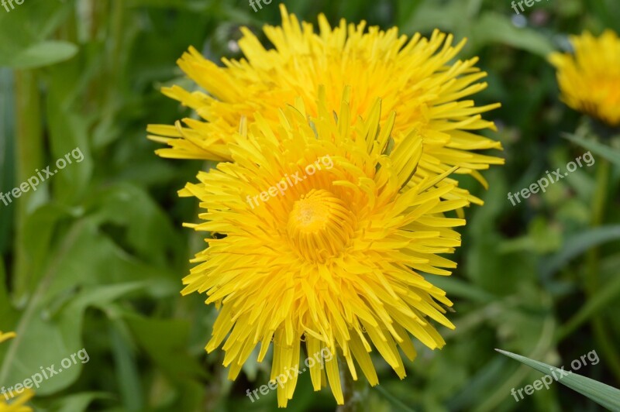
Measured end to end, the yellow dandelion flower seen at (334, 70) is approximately 46 millimetres.
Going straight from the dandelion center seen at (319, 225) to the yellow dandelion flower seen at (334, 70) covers 25 millimetres.
